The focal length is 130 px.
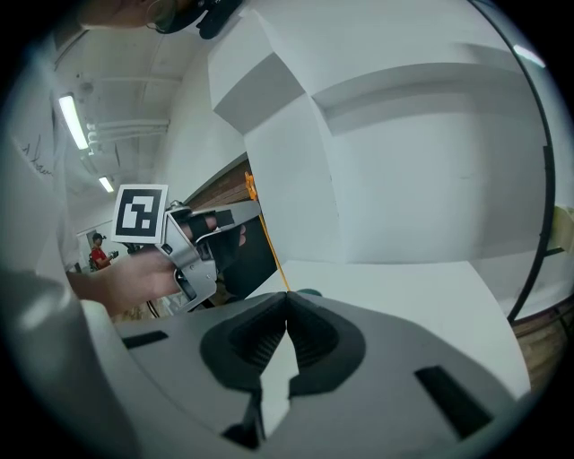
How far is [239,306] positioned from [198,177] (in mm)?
1438

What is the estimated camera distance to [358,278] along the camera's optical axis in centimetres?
42.3

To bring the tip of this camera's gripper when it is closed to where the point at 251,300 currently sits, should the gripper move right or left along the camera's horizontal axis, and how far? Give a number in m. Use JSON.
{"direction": "left", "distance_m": 0.019}

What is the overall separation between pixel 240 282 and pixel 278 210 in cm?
63.6

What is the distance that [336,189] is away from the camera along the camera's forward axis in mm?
499

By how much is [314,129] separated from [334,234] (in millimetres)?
415

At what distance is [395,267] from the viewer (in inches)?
15.89

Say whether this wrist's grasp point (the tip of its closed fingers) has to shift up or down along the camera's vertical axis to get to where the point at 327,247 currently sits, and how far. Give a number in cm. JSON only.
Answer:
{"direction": "down", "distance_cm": 3.4}

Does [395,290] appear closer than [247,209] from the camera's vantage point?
No

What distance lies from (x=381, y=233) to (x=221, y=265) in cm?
67.1

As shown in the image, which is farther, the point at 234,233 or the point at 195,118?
the point at 195,118

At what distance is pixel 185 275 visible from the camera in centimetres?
13.0

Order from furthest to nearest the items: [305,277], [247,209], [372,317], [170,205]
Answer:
[305,277] > [247,209] > [170,205] > [372,317]

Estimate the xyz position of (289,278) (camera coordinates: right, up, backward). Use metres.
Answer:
(0.009, -0.209, -0.535)

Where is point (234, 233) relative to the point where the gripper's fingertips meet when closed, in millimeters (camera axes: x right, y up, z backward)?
(-75, 44, -97)

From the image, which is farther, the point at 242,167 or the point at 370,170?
the point at 242,167

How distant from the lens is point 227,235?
197mm

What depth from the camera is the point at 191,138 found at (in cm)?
104.0

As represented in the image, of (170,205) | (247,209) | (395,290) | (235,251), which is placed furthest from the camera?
(395,290)

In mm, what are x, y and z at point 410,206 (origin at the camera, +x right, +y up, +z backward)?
(538, 91, -467)

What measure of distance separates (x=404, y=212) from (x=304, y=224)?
18.12 inches

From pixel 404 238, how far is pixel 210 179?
140.2 centimetres

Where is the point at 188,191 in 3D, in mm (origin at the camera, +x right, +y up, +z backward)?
(-1150, 424, -1356)

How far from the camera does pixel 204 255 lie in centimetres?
17.1

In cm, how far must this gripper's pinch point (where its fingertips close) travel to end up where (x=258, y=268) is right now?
82.4

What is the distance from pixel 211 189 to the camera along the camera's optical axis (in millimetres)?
1297

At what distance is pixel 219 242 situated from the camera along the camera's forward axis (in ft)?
0.621
